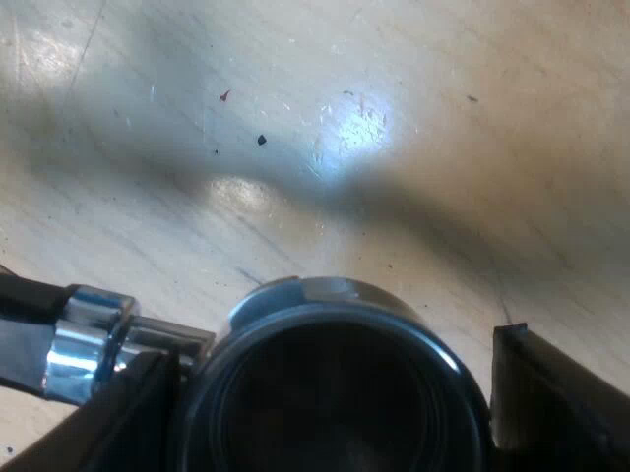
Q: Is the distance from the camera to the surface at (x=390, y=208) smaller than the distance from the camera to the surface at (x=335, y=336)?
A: no
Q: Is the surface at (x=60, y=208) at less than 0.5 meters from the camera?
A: yes
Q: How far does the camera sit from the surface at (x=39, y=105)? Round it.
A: 0.26 meters
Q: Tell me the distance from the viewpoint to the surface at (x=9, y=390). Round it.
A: 0.30 meters
